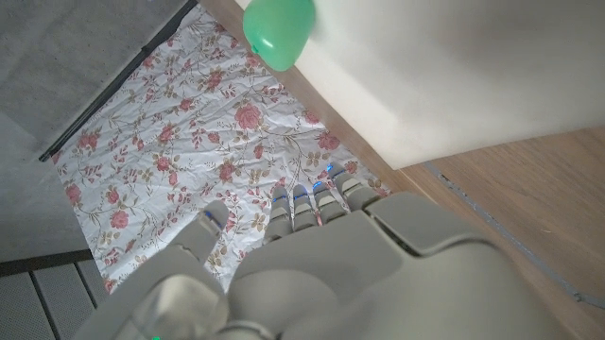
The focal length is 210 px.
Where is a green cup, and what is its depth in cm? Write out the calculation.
Position in the image: (279, 31)
Opposite edges: (245, 35), (308, 35)
Apparent size = 308 - 245 = 63 px
Real size ~ 6.7 cm
Depth = focal length * real size / apparent size = 210 * 6.7 / 63 = 22.3 cm
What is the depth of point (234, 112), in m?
0.695
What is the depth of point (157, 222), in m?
0.684
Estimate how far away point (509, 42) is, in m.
0.116
